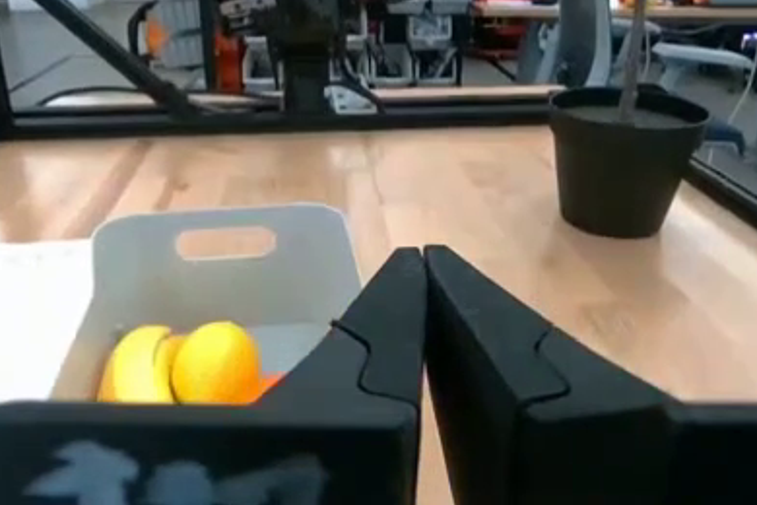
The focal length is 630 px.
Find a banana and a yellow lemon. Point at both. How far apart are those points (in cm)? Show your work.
Banana: at (136, 366), depth ≈ 30.9 cm
Yellow lemon: at (214, 375), depth ≈ 30.3 cm
Offset across the image ≈ 4.0 cm
Depth offset = 30.9 − 30.3 = 0.6 cm
Distance = √(offset across the image² + depth offset²) = √(4.0² + 0.6²) = 4.0 cm
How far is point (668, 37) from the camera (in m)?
2.591
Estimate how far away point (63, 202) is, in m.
0.561
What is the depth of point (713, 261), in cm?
48.5
